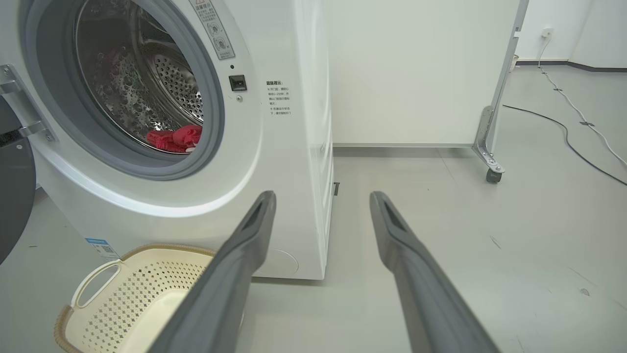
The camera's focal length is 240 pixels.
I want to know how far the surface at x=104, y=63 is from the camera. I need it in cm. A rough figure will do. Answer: 49 cm.
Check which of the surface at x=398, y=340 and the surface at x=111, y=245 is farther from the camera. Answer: The surface at x=111, y=245.
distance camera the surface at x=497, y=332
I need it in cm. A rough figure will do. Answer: 44 cm.
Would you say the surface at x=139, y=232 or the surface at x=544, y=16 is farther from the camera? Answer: The surface at x=544, y=16.
